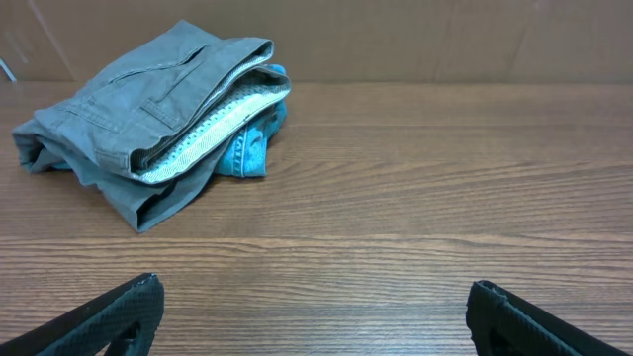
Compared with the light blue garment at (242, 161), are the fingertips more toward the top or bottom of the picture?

Bottom

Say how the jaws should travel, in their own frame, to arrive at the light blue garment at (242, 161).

Left 83 mm / down 68 mm / forward 258 mm

